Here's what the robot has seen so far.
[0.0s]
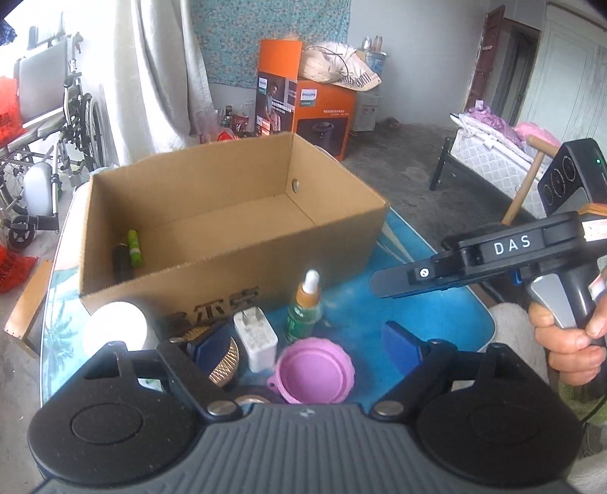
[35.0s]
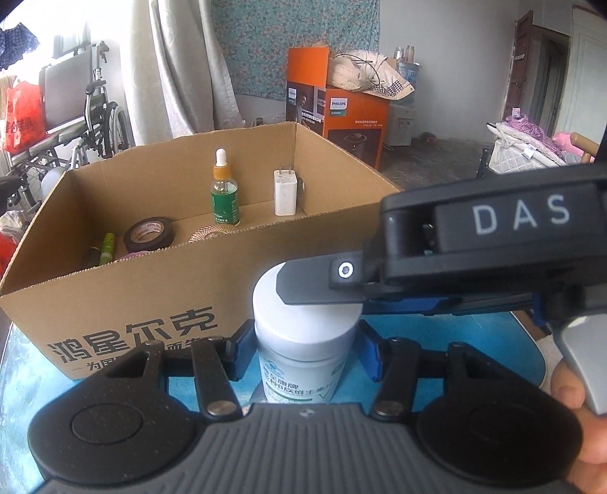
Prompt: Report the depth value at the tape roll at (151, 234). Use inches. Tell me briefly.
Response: Around 12.9 inches.

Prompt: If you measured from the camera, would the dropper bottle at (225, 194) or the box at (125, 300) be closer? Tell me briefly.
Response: The nearer one is the box.

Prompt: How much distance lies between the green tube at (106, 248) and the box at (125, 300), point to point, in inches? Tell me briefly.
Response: About 7.7 inches apart.

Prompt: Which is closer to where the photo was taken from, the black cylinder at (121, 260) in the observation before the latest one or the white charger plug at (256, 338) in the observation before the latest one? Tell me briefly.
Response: Closer: the white charger plug

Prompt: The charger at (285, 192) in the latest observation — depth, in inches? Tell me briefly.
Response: Close to 14.5 inches.

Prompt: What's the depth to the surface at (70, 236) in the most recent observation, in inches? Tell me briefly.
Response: The depth is 9.6 inches.

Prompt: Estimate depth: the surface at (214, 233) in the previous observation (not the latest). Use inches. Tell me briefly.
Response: I'd estimate 16.1 inches.

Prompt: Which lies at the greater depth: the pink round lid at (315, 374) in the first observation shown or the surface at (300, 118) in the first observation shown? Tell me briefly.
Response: The surface at (300, 118) in the first observation shown is more distant.

